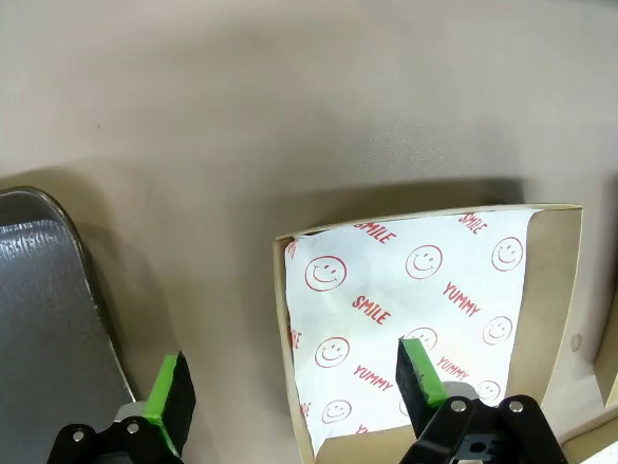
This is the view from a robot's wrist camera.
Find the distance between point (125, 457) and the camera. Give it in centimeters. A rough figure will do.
8cm

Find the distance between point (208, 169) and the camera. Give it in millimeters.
158mm

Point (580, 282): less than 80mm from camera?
No

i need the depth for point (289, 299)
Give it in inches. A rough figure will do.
7in

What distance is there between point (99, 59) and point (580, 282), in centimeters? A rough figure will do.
28cm

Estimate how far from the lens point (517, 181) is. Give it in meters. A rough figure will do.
0.17m

